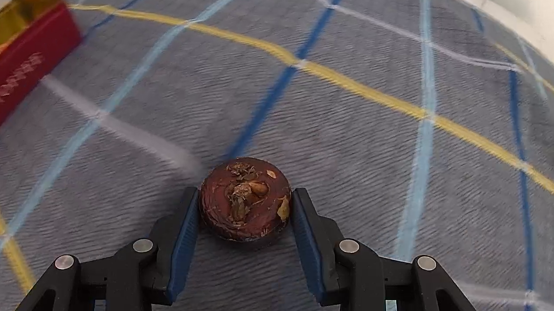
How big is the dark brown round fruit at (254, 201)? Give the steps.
Real size ≈ 3.9 cm
Opposite edges: (200, 192), (290, 208)
Apparent size = √((290 - 200)² + (208 - 192)²) = 91 px
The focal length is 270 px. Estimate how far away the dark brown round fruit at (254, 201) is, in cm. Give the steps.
Depth = focal length × real size / apparent size = 270 × 3.9 / 91 = 11.6 cm
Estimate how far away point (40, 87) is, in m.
0.20
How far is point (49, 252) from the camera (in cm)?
10.9
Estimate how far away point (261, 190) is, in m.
0.11
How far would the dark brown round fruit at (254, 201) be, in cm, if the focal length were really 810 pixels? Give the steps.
Depth = focal length × real size / apparent size = 810 × 3.9 / 91 = 34.7 cm
